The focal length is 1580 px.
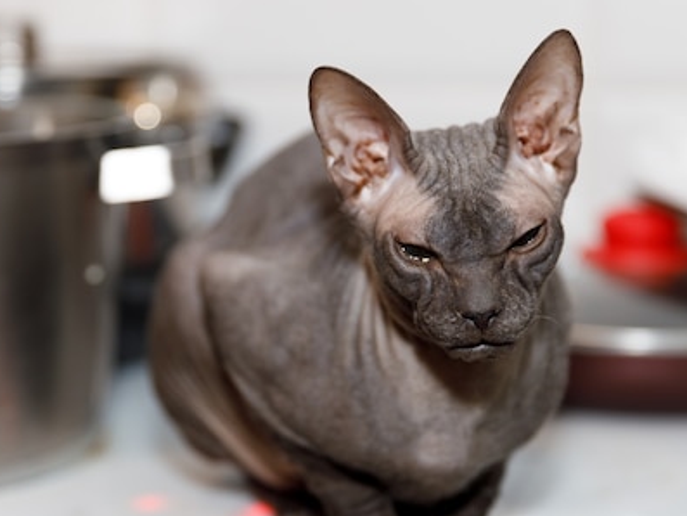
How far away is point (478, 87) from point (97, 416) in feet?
1.38

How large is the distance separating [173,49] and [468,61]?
0.26 meters

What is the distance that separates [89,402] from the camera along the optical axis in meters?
1.04

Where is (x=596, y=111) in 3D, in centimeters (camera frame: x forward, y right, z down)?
(128, 20, -12)

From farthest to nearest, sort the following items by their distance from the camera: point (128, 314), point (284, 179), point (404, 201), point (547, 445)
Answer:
point (128, 314) > point (547, 445) > point (284, 179) > point (404, 201)

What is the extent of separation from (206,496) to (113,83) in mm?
380

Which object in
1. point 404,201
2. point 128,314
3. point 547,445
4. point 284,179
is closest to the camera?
point 404,201

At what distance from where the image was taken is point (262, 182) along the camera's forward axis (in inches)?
35.1

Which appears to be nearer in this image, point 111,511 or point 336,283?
point 336,283

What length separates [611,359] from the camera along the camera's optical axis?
107 cm

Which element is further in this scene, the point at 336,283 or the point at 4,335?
the point at 4,335

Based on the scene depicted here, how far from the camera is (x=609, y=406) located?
1.10 metres

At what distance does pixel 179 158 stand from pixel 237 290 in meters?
0.30

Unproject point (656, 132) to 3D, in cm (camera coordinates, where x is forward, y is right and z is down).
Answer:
(128, 25, -10)

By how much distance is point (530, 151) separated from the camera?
0.70 meters

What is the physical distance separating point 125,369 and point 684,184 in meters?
0.45

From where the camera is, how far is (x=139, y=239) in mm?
1182

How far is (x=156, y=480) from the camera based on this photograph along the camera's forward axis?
3.28ft

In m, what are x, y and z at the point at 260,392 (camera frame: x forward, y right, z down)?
(0.81, -0.04, 0.07)

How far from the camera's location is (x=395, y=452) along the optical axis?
76cm

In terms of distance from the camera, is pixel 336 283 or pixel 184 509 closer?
pixel 336 283

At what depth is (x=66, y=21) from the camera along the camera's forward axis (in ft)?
4.60

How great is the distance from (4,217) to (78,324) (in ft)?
0.34
